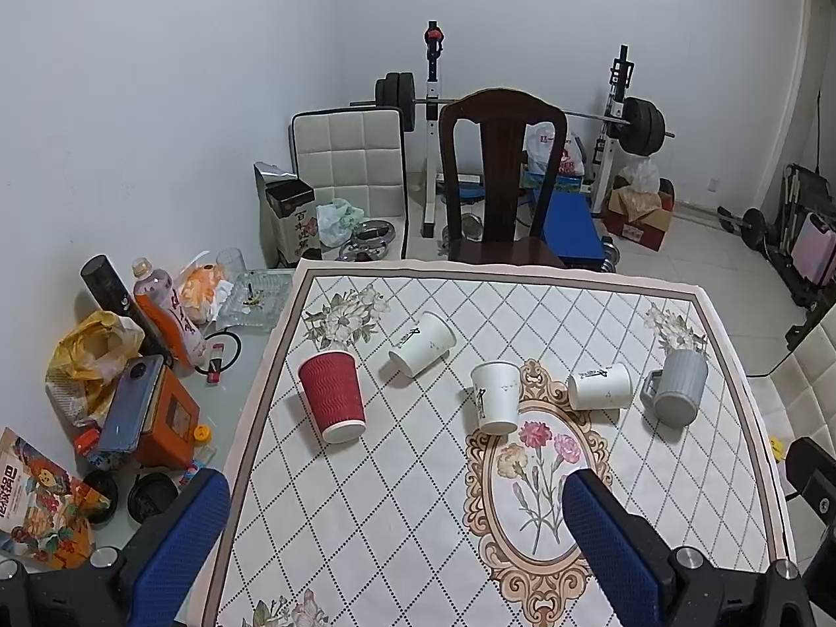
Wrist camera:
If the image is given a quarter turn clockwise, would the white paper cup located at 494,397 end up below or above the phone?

below

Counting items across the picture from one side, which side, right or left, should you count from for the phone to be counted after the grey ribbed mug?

right

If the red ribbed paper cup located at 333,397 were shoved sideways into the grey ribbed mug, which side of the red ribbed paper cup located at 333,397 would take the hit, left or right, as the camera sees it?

right

